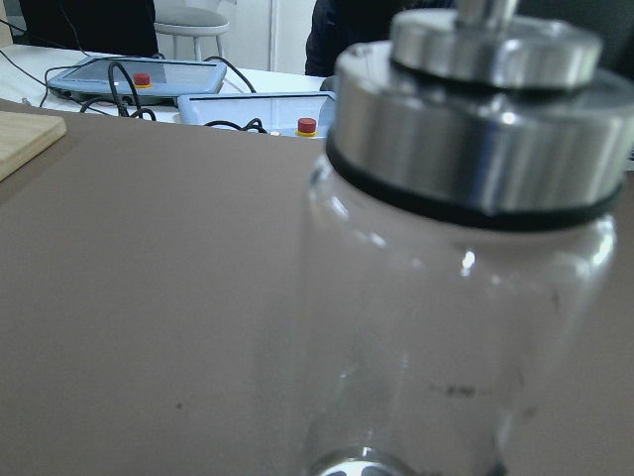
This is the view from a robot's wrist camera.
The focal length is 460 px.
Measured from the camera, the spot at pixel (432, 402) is 7.9 inches away.
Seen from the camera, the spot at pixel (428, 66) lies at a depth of 4.0 inches.
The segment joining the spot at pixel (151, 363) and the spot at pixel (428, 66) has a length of 7.5 inches.
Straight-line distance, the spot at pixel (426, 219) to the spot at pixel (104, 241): 9.7 inches.
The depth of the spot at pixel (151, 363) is 8.8 inches.
